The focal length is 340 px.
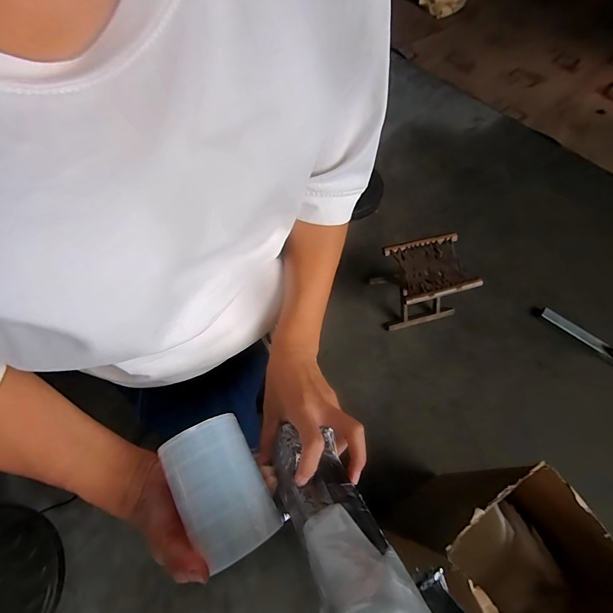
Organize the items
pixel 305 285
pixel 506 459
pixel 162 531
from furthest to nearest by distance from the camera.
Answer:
pixel 506 459 > pixel 305 285 > pixel 162 531

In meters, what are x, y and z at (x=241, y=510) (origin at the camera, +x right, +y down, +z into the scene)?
(-0.051, 0.162, 0.262)

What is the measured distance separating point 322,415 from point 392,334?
1115 millimetres

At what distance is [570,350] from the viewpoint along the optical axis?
4.402 ft

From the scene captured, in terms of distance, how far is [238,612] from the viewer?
948 millimetres

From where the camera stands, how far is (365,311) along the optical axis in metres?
1.43

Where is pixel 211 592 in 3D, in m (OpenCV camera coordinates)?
(-0.275, 0.834, 0.962)

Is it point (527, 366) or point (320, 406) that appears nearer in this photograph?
point (320, 406)

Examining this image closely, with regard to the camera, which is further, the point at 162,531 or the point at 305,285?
the point at 305,285

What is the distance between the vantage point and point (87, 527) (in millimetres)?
1048

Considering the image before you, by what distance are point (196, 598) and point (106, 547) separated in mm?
329

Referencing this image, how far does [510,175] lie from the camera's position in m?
1.81

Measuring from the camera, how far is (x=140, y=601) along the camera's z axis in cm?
98.2

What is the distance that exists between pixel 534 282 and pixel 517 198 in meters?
0.54

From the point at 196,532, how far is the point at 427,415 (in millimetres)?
1060

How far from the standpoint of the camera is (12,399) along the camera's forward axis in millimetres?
270

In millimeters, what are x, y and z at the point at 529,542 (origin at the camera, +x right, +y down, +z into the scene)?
(505, 533, 738)

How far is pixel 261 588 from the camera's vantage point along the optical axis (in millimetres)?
968

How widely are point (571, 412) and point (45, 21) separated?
1603mm

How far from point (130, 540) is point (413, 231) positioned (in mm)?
1711

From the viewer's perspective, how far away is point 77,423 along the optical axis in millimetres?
294

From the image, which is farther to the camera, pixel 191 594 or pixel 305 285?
pixel 191 594

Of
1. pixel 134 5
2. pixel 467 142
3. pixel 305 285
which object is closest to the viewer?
pixel 134 5
